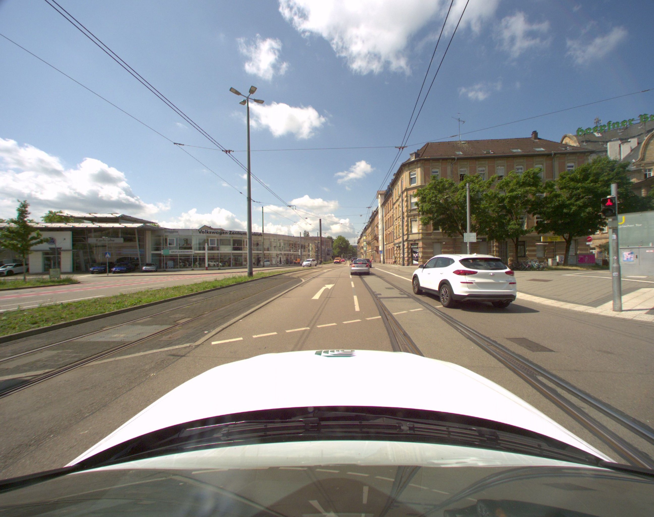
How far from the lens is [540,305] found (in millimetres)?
7944

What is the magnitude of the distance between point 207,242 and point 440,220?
42.4m

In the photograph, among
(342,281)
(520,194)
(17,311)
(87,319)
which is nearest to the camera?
(87,319)

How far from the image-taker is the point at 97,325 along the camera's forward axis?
620 centimetres

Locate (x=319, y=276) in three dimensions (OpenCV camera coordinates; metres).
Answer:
(-1.09, 1.69, 21.98)

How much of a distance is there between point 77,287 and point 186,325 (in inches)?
832

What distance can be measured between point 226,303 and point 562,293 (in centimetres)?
1299

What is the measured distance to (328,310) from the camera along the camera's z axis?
7.36m

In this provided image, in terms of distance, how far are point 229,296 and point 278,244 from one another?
152ft

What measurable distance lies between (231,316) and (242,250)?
4827 cm

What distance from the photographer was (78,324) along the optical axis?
5.94 m

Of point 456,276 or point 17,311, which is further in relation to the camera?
point 17,311

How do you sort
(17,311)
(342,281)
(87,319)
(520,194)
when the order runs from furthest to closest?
(520,194)
(342,281)
(17,311)
(87,319)

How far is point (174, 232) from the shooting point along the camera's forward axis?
4272 centimetres

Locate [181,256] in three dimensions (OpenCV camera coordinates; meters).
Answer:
(-27.10, -0.04, 44.05)

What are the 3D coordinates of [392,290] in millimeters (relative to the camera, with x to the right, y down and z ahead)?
(2845, 1566, 11471)

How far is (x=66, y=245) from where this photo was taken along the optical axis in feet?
121

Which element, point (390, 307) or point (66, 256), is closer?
point (390, 307)

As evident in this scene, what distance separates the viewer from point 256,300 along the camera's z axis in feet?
31.1

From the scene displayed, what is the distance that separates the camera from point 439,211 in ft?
85.5

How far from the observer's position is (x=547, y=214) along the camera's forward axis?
27029mm

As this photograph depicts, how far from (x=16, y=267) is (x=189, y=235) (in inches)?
891

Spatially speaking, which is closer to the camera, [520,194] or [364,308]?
[364,308]
